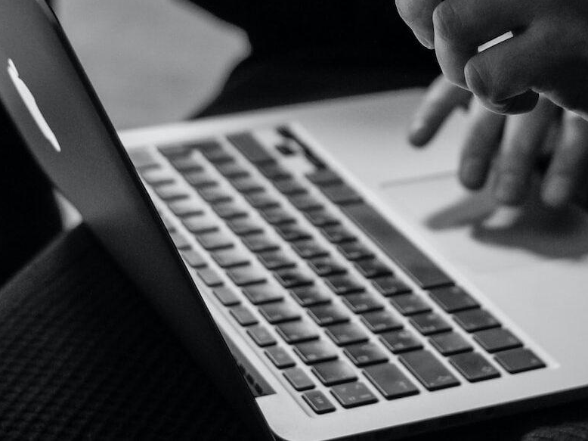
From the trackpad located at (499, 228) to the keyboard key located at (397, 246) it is 6.4 cm.
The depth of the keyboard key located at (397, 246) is 93.1 cm.
